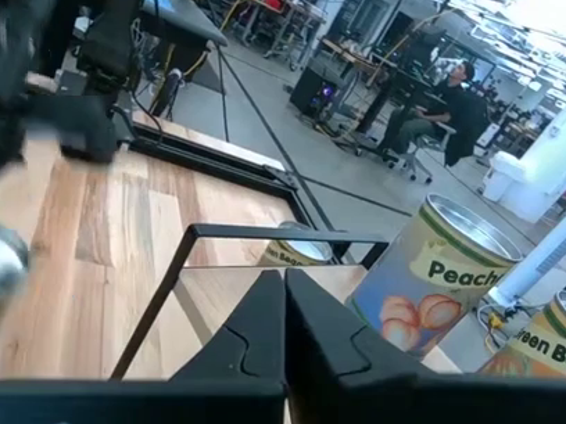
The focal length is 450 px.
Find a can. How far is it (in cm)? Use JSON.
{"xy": [451, 255], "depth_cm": 26.3}
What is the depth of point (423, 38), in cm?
470.9
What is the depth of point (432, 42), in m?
4.701
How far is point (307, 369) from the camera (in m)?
0.077
